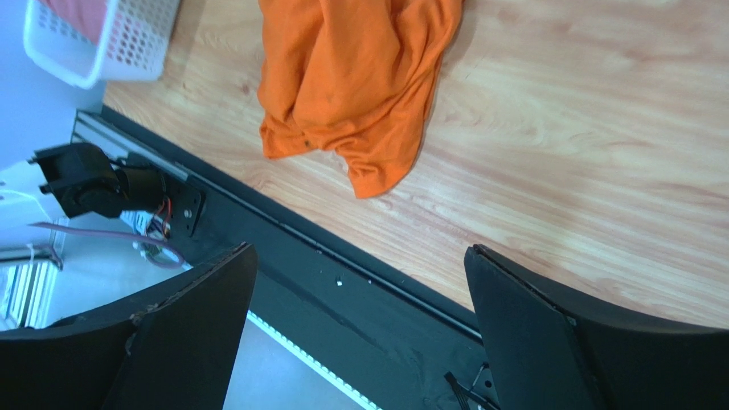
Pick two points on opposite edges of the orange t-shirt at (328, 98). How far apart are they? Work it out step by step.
True size ~ 18.4 cm
Edges: (259, 98), (432, 98)
Apparent size = 432 - 259 = 173 px
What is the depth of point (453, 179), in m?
0.351
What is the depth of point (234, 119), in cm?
49.2
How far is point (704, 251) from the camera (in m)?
0.263
